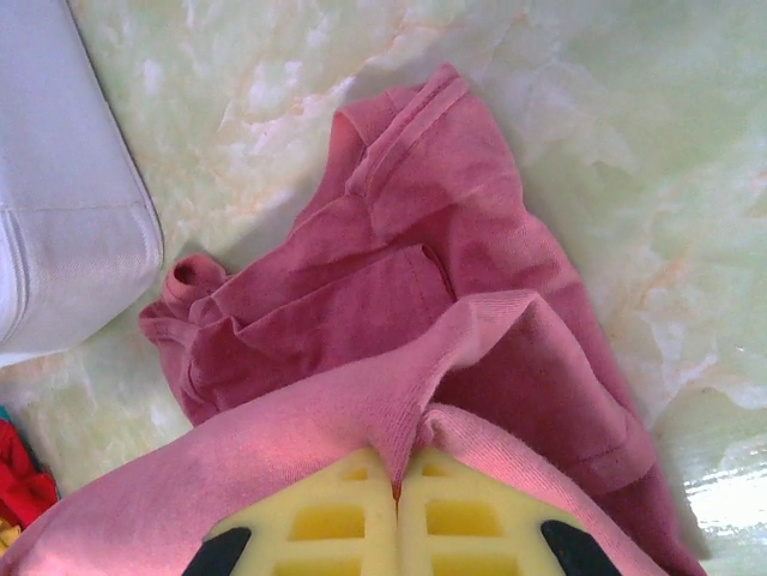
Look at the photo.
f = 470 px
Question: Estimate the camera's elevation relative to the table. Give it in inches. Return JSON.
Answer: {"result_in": 7.9}

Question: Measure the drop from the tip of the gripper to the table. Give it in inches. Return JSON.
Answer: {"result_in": 5.0}

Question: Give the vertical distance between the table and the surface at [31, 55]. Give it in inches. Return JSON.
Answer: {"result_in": 1.5}

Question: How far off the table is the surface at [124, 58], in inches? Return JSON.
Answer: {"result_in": 0.0}

